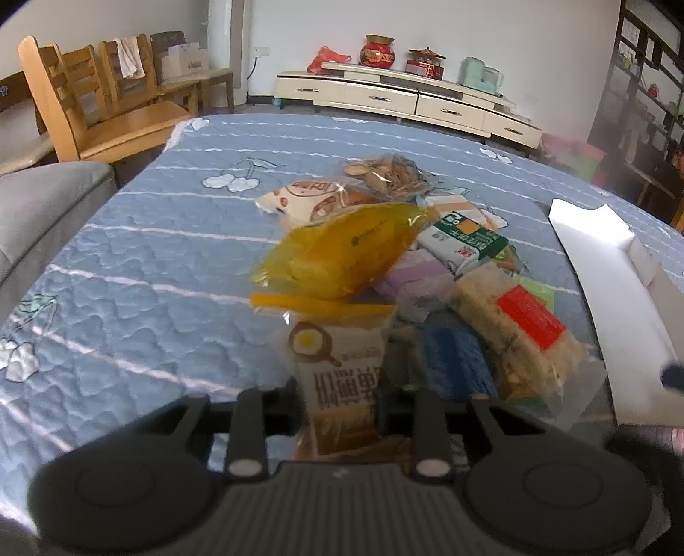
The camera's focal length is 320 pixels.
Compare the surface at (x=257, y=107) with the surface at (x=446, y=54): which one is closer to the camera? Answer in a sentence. Comparing the surface at (x=257, y=107) and the surface at (x=446, y=54), the smaller distance from the camera belongs to the surface at (x=446, y=54).
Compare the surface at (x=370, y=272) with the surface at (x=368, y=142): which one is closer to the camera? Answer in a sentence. Comparing the surface at (x=370, y=272) and the surface at (x=368, y=142), the smaller distance from the camera belongs to the surface at (x=370, y=272).
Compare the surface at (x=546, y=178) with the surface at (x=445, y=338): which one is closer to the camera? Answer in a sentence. Comparing the surface at (x=546, y=178) and the surface at (x=445, y=338), the smaller distance from the camera belongs to the surface at (x=445, y=338).
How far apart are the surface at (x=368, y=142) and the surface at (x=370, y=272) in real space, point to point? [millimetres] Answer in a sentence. The surface at (x=368, y=142) and the surface at (x=370, y=272) are 355 millimetres apart.
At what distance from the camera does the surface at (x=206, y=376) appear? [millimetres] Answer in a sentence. The range from the camera to the surface at (x=206, y=376) is 169 millimetres.
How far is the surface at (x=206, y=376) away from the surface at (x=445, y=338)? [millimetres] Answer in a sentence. Measured point to point, the surface at (x=206, y=376) and the surface at (x=445, y=338) are 136 millimetres apart.
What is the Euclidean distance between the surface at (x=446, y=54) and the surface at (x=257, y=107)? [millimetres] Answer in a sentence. The Euclidean distance from the surface at (x=446, y=54) to the surface at (x=257, y=107) measures 1682 millimetres.
